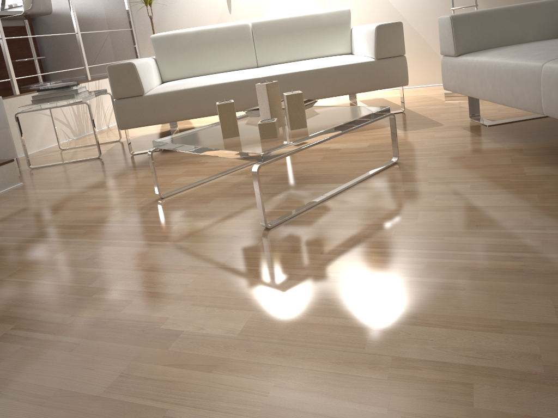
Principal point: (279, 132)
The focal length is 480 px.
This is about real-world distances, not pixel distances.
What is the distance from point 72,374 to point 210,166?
1.52 meters

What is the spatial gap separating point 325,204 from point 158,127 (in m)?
2.58

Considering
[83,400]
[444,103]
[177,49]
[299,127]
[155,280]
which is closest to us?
[83,400]

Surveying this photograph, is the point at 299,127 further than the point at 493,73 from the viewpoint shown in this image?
No

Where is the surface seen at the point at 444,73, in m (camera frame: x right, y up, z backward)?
(0.87, 0.31, -2.50)

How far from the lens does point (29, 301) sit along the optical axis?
1305mm

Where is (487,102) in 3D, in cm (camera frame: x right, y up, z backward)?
(131, 19, -300)

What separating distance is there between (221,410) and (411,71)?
3550mm

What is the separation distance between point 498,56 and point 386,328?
56.8 inches

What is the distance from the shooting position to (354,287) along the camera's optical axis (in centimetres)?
114

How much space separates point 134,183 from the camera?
2341 mm

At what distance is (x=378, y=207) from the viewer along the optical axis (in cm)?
159

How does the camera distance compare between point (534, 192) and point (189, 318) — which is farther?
point (534, 192)

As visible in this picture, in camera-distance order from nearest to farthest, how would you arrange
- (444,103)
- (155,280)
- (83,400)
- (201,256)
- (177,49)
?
(83,400) < (155,280) < (201,256) < (444,103) < (177,49)

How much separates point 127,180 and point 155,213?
24.6 inches

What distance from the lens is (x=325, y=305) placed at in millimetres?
1082

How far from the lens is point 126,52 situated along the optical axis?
4.97 metres

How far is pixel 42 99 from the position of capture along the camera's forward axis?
9.99ft

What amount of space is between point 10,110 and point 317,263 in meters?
3.06

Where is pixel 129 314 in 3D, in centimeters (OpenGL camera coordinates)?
(-37, -44, -117)

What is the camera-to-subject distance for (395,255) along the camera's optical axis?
126 centimetres

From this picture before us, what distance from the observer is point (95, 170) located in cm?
274
